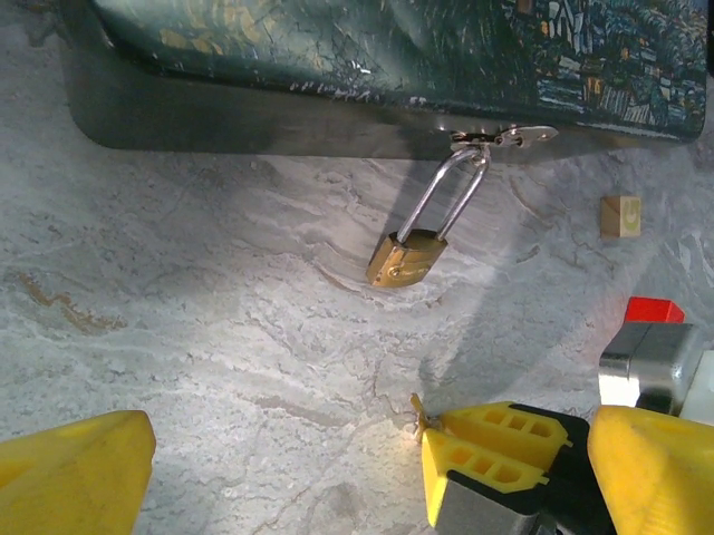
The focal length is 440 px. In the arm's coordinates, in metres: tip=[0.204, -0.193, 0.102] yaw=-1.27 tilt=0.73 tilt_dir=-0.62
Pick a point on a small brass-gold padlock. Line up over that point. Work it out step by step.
Small brass-gold padlock: at (407, 259)
Spot straight below the gripper: (230, 354)
Offset right in the picture ≈ 0.068 m
Offset up in the picture ≈ 0.036 m
Picture right, in the arm's axes = (cos(yaw), sin(yaw)) = (cos(-1.27), sin(-1.27)) = (0.296, -0.955)
Picture up, in the arm's axes = (-sin(yaw), cos(yaw)) = (0.955, 0.296)
Move = offset right * picture right + offset up * picture up = 0.068 * (0.296, -0.955) + 0.036 * (0.955, 0.296) = (0.055, -0.054) m
New position = tip + move = (0.204, -0.193) + (0.055, -0.054) = (0.259, -0.247) m
Length of the move = sqrt(0.055^2 + (-0.054)^2) = 0.077 m
Lined up already (within 0.02 m)? 0.077 >= 0.02, so no
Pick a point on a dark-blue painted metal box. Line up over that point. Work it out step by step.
Dark-blue painted metal box: at (335, 56)
Spot straight below the gripper: (230, 354)
Offset right in the picture ≈ -0.006 m (measured in the arm's xy plane; from this camera angle, the point appears right of the landing spot)
Offset up in the picture ≈ 0.078 m
Picture right, in the arm's axes = (cos(yaw), sin(yaw)) = (cos(-1.27), sin(-1.27)) = (0.296, -0.955)
Picture up, in the arm's axes = (-sin(yaw), cos(yaw)) = (0.955, 0.296)
Move = offset right * picture right + offset up * picture up = -0.006 * (0.296, -0.955) + 0.078 * (0.955, 0.296) = (0.073, 0.029) m
New position = tip + move = (0.204, -0.193) + (0.073, 0.029) = (0.277, -0.164) m
Length of the move = sqrt(0.073^2 + 0.029^2) = 0.079 m
Lined up already (within 0.02 m)? 0.079 >= 0.02, so no
